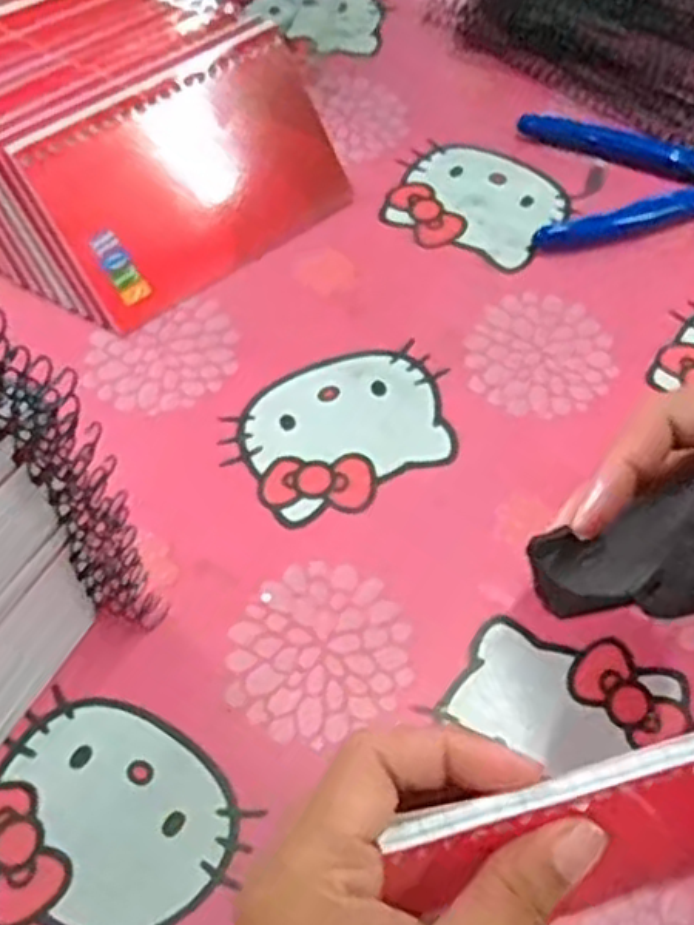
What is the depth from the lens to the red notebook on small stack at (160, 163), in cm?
41.3
